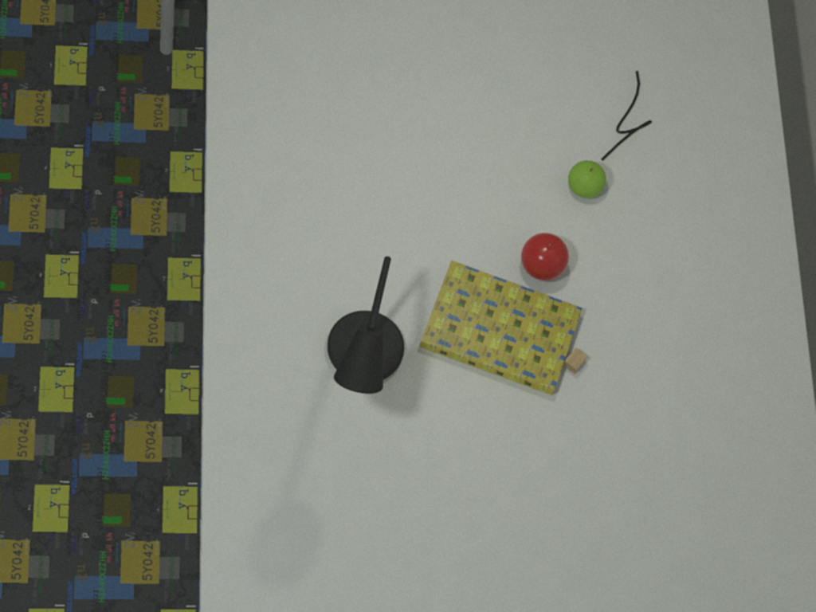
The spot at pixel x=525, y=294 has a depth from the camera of 3.58 m.
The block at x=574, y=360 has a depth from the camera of 3.55 m.
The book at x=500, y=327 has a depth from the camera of 3.55 m.
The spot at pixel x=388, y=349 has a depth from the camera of 3.52 m.
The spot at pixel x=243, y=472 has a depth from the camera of 3.41 m.
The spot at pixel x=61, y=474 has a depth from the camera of 4.22 m.
